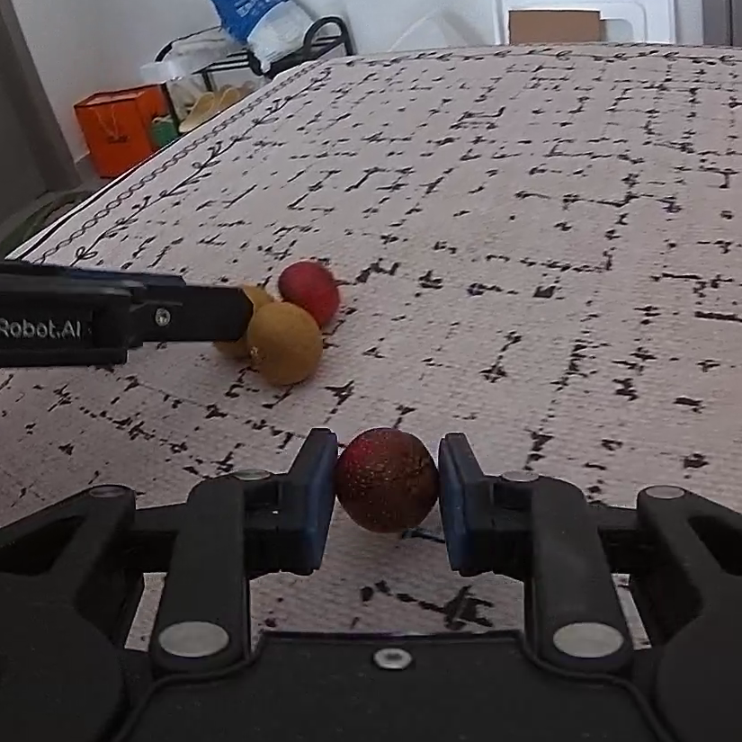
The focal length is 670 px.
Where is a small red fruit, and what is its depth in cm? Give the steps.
Pixel: (306, 281)
Edge pixels: (286, 269), (337, 308)
Apparent span = sqrt((337 - 286)**2 + (308 - 269)**2) = 64 px
Real span ~ 2.4 cm
Depth = focal length * real span / apparent span = 670 * 2.4 / 64 = 25.1 cm
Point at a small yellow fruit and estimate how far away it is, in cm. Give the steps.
Pixel: (285, 338)
Edge pixels: (266, 305), (303, 379)
Apparent span = sqrt((303 - 266)**2 + (379 - 305)**2) = 83 px
Real span ~ 2.8 cm
Depth = focal length * real span / apparent span = 670 * 2.8 / 83 = 22.6 cm
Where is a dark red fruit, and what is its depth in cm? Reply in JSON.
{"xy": [385, 477], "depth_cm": 12.2}
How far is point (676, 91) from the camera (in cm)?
35.3
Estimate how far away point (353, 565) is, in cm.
16.3
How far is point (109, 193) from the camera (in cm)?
41.3
